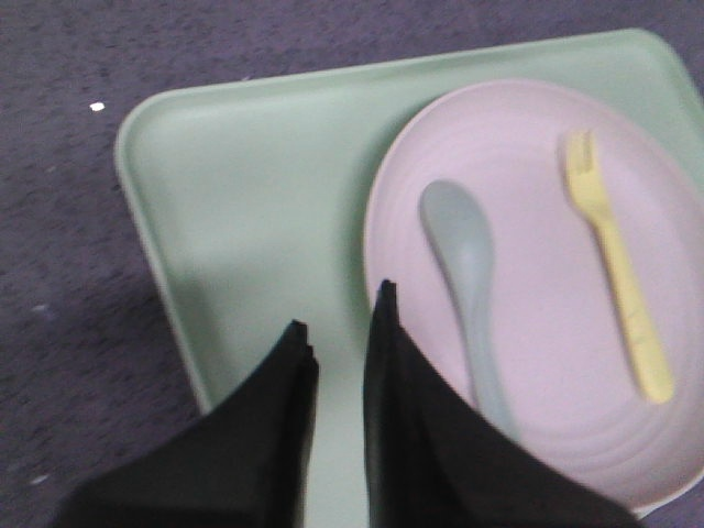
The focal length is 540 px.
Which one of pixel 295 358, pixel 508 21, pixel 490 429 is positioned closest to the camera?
pixel 490 429

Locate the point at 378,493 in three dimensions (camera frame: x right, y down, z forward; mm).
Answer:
(5, 46, 98)

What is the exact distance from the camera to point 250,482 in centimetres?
6.1

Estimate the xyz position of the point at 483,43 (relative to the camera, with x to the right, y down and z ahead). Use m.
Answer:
(0.080, -0.120, 0.333)

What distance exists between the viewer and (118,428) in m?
0.213

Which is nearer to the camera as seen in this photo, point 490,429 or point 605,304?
point 490,429

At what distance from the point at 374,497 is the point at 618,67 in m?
0.360

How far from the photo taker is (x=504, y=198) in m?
0.303

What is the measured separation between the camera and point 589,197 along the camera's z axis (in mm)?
324

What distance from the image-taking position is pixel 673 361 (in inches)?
12.34

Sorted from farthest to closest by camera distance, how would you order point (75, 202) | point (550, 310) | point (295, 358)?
point (550, 310) → point (75, 202) → point (295, 358)

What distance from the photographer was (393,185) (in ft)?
0.850

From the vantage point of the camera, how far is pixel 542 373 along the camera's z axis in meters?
0.282

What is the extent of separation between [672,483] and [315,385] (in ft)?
0.745

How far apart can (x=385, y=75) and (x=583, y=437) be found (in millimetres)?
216

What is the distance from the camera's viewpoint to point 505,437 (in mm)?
77

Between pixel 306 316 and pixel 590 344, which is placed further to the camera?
pixel 590 344

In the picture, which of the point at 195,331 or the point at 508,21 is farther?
the point at 508,21

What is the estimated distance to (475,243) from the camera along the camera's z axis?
0.889ft

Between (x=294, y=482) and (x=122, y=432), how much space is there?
5.92 inches

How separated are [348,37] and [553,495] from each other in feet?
0.904

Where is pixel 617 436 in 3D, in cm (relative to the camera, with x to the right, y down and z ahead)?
(13.6, 10.1, 28.0)

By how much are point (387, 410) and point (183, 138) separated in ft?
0.622
